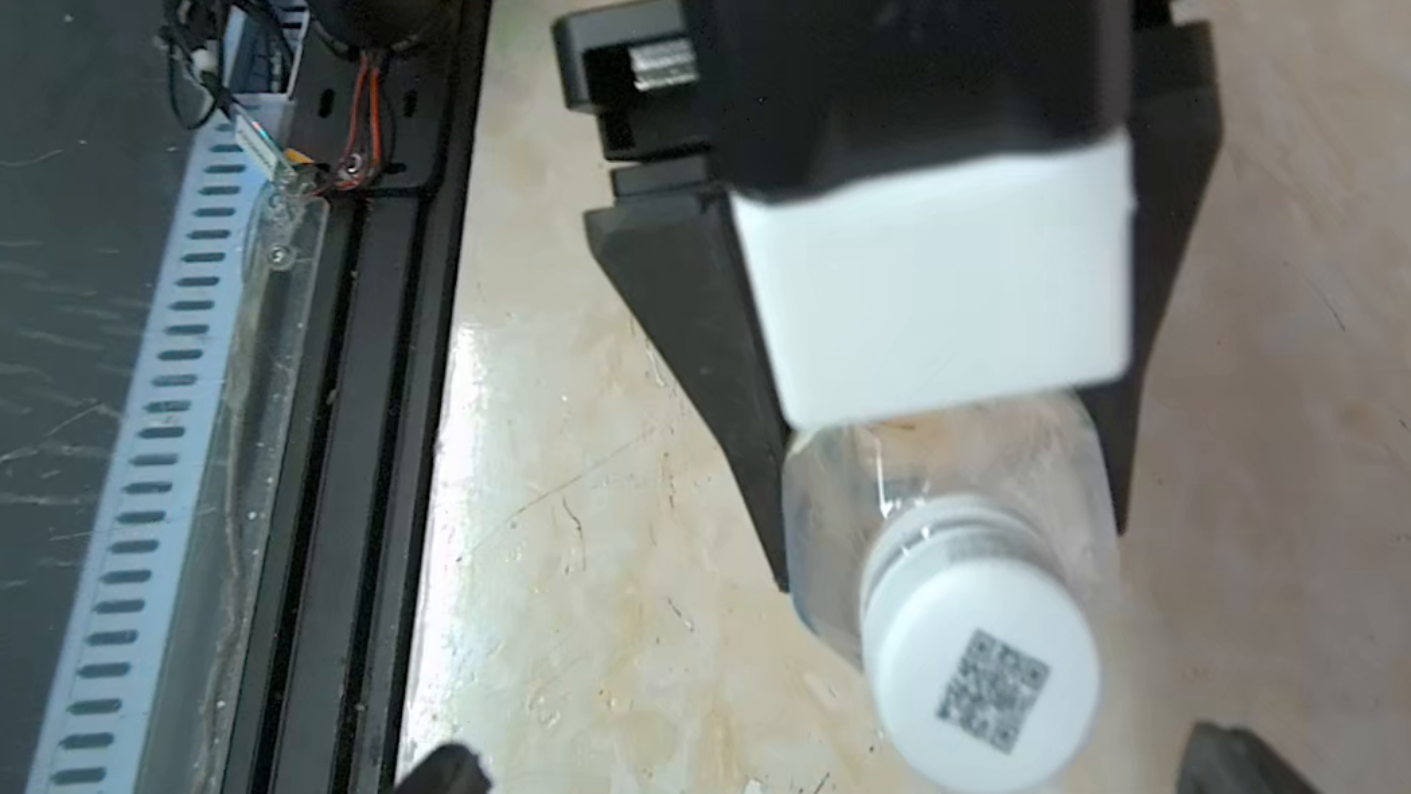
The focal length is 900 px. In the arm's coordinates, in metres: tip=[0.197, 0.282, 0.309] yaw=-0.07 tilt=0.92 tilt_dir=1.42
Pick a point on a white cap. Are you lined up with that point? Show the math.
White cap: pixel (983, 668)
Where the gripper would land if lowered vertically: (768, 751)
Gap right in the image: about 0.018 m
Gap up in the image: about 0.012 m
Image right, in the arm's axes = (cos(yaw), sin(yaw)) = (cos(-0.07), sin(-0.07)) = (0.998, -0.070)
Image up, in the arm's axes = (-sin(yaw), cos(yaw)) = (0.070, 0.998)
Move = gap right * image right + gap up * image up = 0.018 * (0.998, -0.070) + 0.012 * (0.070, 0.998) = (0.019, 0.011) m
Goal = tip + move = (0.197, 0.282) + (0.019, 0.011) = (0.216, 0.293) m
Distance to move = sqrt(0.019^2 + 0.011^2) = 0.022 m
Lined up (within 0.02 m)? 0.022 >= 0.02, so no
